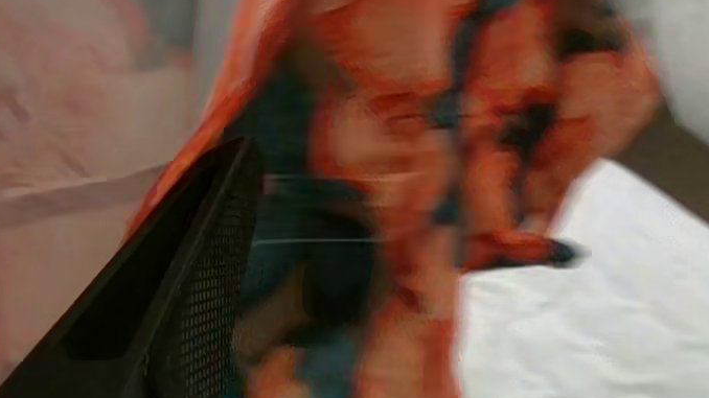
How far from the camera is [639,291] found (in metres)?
0.68

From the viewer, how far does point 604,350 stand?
63.6 centimetres

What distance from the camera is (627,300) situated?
2.215ft

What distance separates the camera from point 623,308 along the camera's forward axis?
67.0 cm

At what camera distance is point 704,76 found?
3.418 ft

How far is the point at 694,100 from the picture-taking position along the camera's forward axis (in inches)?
41.86

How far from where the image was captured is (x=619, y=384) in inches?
23.71
